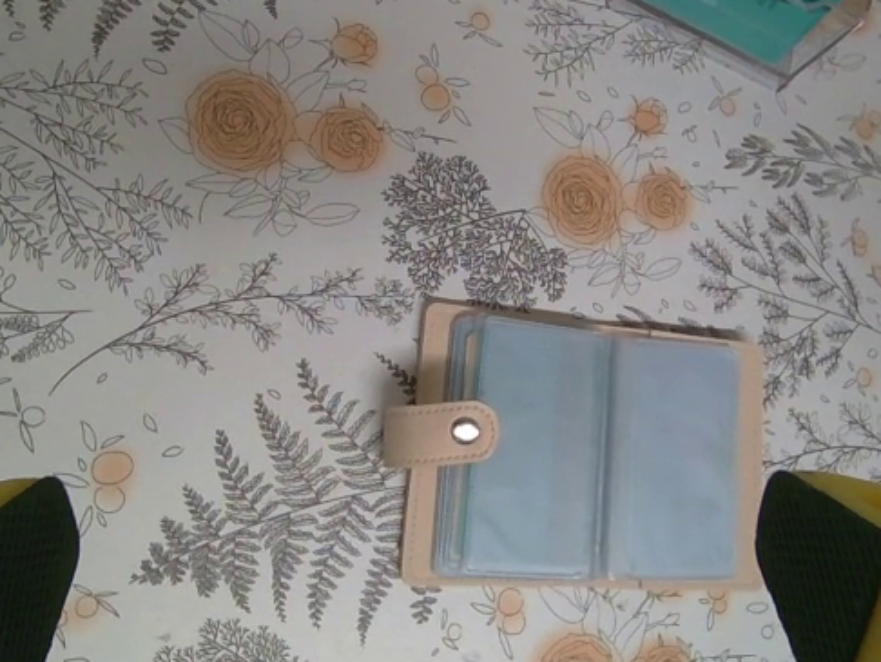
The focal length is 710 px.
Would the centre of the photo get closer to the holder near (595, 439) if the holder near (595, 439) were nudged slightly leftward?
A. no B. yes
B.
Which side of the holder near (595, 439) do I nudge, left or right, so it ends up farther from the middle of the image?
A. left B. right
A.
